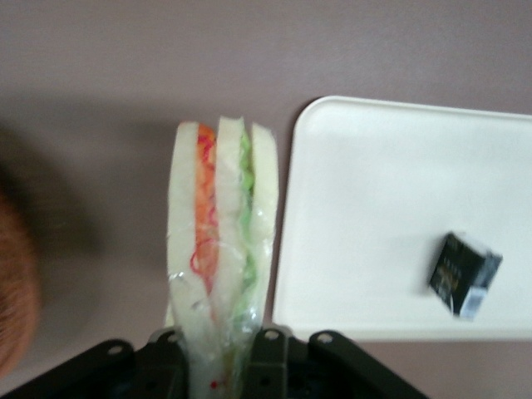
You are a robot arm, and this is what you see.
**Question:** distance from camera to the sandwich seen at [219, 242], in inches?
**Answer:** 5.3 in.

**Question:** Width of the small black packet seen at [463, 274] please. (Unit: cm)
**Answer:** 6.0 cm.

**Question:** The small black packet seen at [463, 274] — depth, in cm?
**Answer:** 32.5 cm.

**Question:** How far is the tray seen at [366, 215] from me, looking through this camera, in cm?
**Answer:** 33.9 cm.

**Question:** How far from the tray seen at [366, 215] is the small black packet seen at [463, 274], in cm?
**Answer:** 11.3 cm.

